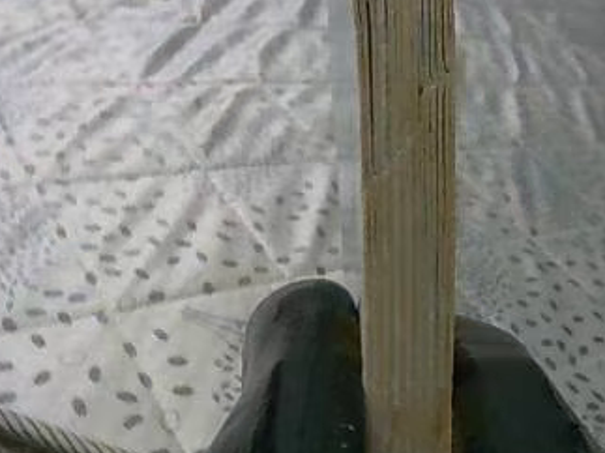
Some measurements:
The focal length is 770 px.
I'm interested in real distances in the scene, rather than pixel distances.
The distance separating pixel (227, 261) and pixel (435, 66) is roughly 35 cm.
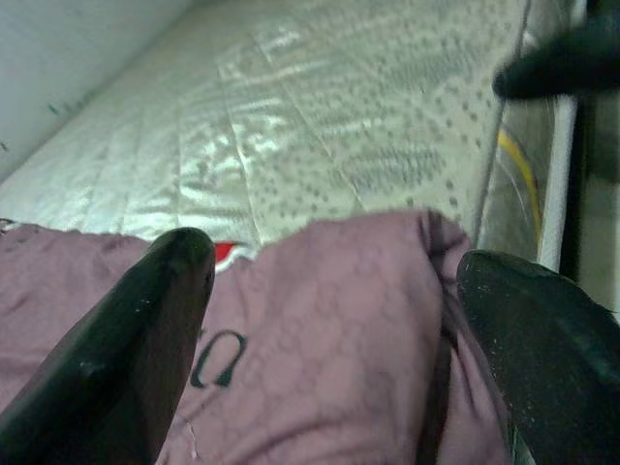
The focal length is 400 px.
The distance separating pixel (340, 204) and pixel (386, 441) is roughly 21 cm.
